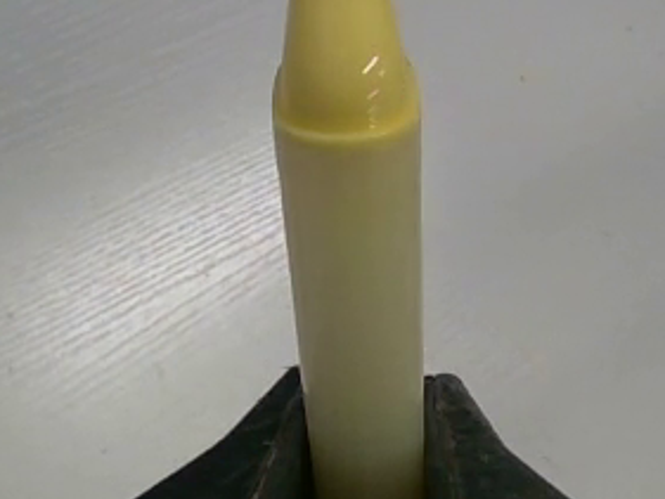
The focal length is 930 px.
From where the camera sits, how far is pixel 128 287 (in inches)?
15.17

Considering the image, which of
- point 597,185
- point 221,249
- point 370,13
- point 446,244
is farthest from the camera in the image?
point 597,185

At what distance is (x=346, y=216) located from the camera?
9.4 cm

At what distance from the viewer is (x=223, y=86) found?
431 millimetres

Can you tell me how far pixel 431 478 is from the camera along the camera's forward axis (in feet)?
0.31

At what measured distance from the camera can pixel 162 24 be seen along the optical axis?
1.430ft

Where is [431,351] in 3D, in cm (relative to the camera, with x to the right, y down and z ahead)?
(4.4, 4.5, 40.6)

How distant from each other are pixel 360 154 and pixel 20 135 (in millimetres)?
338

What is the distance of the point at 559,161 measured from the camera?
0.46 meters

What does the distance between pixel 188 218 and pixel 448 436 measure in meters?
0.30

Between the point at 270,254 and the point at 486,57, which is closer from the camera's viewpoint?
the point at 270,254

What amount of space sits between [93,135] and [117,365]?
0.10 meters

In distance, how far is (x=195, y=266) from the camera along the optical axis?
1.296 ft

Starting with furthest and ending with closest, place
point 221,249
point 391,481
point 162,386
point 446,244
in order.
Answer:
1. point 446,244
2. point 221,249
3. point 162,386
4. point 391,481

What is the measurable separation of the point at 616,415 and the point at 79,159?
26.3 centimetres

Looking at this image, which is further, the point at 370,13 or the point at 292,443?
the point at 292,443

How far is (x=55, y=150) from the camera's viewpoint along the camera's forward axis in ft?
1.31

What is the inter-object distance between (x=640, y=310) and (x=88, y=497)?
26.4 cm

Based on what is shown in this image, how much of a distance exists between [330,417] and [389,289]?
2.1 cm

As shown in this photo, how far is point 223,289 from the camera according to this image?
0.39 m

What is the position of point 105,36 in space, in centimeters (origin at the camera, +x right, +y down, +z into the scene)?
(-10.1, -9.5, 42.6)

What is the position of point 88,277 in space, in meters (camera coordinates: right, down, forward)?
(-0.098, 0.012, 0.383)

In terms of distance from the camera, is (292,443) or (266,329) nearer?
(292,443)
